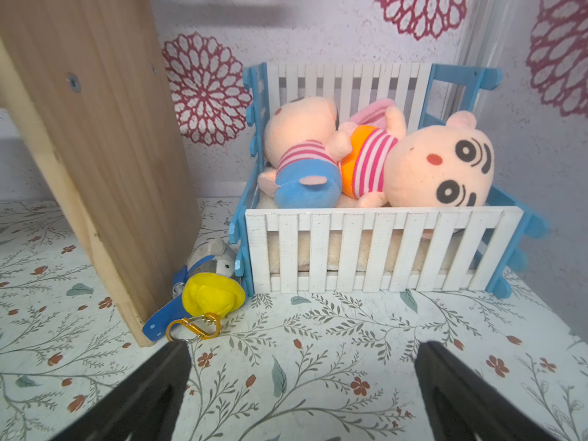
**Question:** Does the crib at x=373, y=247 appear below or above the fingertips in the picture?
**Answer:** above

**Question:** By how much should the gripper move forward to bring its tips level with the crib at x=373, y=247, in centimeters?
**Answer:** 15.2 centimeters

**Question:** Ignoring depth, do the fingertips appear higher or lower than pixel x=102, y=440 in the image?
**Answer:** higher

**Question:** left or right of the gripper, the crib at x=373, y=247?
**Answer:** right

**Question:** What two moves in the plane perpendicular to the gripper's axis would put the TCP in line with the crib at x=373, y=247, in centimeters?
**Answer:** 7.1 centimeters to the right and 5.3 centimeters down

